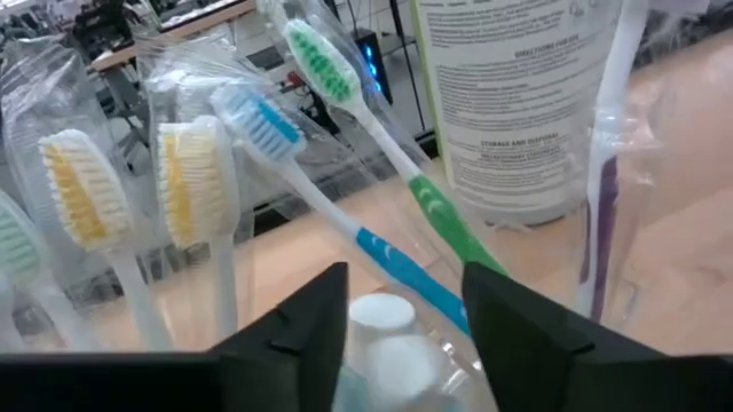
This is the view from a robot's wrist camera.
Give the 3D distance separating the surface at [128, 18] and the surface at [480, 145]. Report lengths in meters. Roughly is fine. roughly 2.64 meters
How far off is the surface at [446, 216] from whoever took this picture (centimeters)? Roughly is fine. Around 14 centimeters.
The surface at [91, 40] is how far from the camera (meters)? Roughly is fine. I'd say 2.20 meters.
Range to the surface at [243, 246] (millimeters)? 310 millimeters or so.
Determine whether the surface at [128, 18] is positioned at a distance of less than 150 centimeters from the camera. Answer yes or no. No
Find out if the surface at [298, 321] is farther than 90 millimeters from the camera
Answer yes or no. No
